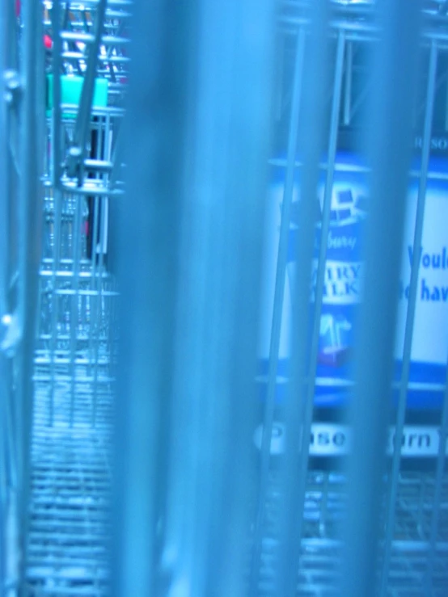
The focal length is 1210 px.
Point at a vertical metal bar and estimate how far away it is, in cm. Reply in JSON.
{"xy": [75, 304], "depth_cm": 188.7}
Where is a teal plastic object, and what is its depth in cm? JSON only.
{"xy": [76, 91], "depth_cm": 156.7}
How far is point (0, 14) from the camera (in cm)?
111.3
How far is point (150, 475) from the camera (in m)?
0.869
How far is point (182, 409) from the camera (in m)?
0.884
